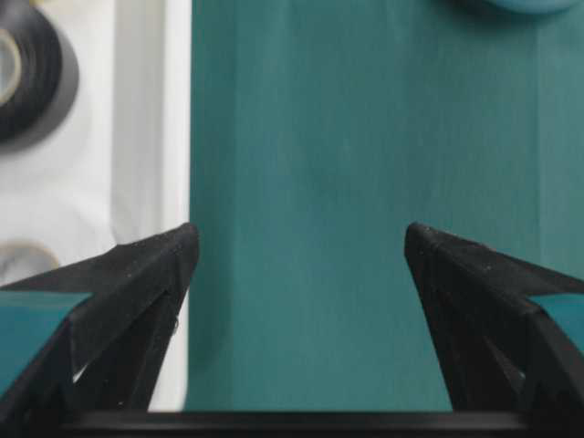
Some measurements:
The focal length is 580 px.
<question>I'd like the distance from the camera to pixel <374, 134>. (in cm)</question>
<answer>24.5 cm.</answer>
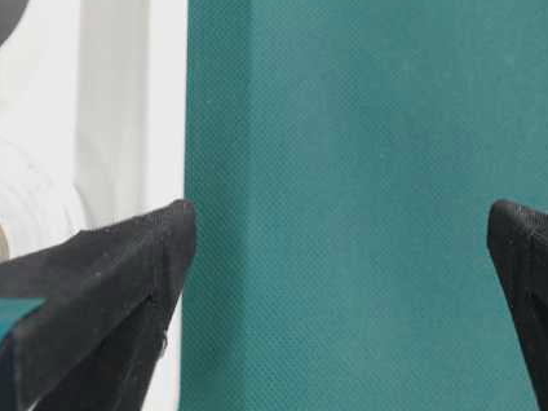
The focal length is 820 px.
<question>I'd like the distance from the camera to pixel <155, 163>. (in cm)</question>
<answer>20.6 cm.</answer>
